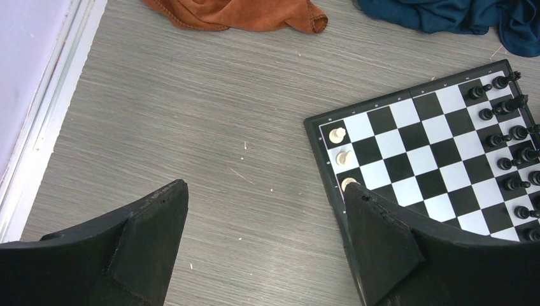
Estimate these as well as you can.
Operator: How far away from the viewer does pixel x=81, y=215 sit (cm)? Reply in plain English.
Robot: Its depth is about 35.0 cm.
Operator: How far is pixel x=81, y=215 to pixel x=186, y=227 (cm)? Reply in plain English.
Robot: roughly 13.7 cm
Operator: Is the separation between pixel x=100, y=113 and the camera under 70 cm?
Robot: Yes.
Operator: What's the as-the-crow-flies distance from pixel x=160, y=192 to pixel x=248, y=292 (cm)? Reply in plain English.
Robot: About 27.0 cm.
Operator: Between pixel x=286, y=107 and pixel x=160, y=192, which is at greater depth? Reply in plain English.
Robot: Pixel x=286, y=107 is further away.
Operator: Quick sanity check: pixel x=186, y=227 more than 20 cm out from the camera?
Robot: Yes.
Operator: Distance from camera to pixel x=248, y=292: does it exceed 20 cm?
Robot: Yes.
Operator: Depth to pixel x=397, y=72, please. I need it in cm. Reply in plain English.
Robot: Roughly 37.4 cm.
